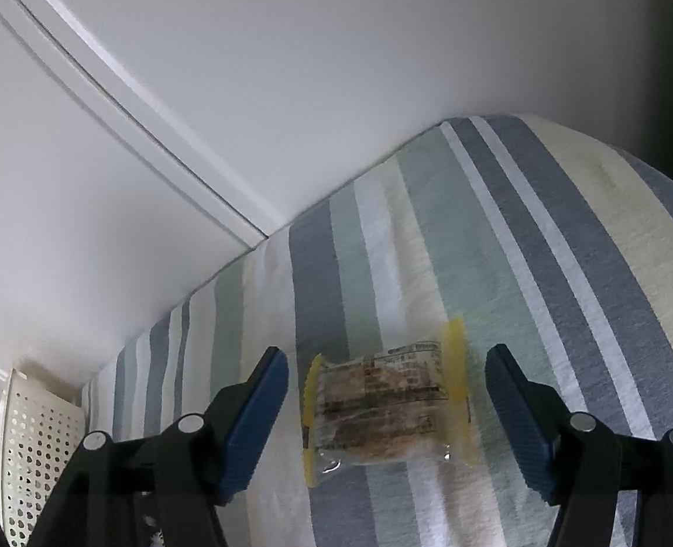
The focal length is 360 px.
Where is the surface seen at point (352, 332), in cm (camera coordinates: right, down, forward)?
(0.7, 2.7, 16.2)

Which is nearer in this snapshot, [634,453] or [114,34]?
[634,453]

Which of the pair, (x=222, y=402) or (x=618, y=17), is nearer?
(x=222, y=402)

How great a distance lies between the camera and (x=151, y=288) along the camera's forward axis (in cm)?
25.8

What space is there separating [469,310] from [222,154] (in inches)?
6.20

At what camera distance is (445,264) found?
0.149m

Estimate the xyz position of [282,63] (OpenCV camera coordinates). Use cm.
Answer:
(-3.1, -10.7, 16.3)

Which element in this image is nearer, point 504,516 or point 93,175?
point 504,516

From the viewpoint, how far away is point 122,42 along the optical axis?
0.132 meters

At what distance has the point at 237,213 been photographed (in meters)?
0.227

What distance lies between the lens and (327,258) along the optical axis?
195mm

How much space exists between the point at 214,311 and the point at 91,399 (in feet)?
0.769

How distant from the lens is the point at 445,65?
0.174 m

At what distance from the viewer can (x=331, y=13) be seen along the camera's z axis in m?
0.147

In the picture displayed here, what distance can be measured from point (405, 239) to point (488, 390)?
8.6cm

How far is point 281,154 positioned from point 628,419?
211mm

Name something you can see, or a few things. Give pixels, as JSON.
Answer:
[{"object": "clear wrapped snack", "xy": [384, 419]}]

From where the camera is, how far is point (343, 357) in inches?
6.26
